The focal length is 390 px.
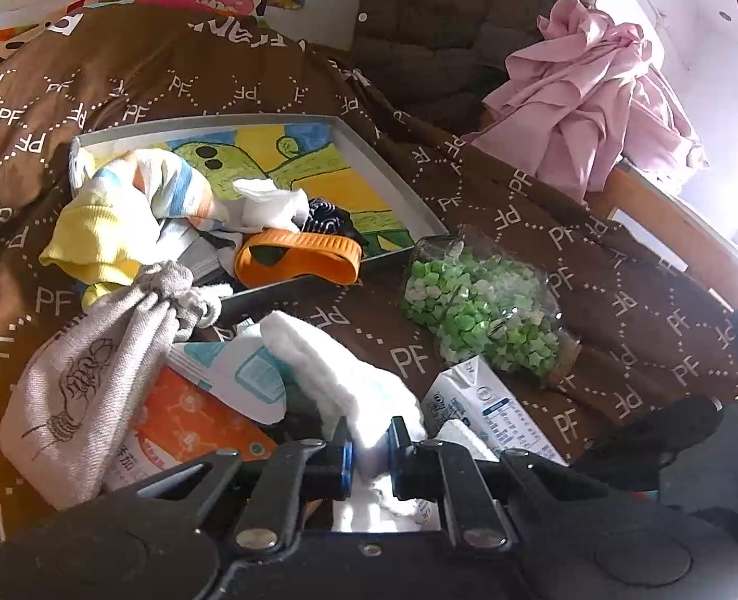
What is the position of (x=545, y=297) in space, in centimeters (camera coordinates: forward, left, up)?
(31.7, -15.4, 0.4)

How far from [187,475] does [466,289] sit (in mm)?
259

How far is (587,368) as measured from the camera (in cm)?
32.7

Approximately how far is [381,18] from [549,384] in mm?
742

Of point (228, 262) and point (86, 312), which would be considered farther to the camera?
point (228, 262)

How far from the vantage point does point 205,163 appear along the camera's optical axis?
1.260ft

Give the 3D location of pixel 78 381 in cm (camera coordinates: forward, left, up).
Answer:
(13.9, 13.3, -3.4)

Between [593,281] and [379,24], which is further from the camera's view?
[379,24]

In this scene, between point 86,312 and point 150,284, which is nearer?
point 86,312

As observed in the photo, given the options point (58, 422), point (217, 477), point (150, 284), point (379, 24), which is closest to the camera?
point (217, 477)

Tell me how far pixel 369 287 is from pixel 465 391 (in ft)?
0.514

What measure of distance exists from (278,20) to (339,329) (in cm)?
91.7

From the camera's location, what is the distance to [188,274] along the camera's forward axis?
0.633 ft

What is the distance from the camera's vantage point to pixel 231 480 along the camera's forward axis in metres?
0.079

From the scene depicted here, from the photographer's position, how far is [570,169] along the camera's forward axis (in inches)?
17.63

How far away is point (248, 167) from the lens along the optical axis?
0.409 metres

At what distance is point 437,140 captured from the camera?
50.5 centimetres

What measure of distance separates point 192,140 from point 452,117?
0.470m

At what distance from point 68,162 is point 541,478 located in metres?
0.429

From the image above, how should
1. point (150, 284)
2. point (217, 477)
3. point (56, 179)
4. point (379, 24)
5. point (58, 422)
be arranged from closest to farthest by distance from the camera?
1. point (217, 477)
2. point (58, 422)
3. point (150, 284)
4. point (56, 179)
5. point (379, 24)

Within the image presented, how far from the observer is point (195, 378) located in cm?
17.2

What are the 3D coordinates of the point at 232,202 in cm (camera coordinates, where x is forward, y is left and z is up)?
(29.5, 10.9, 8.0)

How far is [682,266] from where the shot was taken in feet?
1.341
